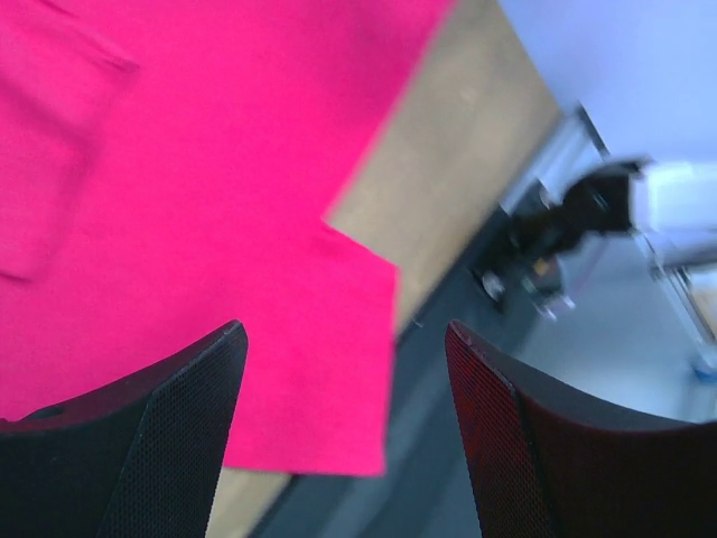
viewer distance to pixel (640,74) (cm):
62
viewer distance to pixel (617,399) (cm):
59
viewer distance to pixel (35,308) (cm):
25
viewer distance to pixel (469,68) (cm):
55
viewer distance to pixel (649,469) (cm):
5
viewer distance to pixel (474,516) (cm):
41
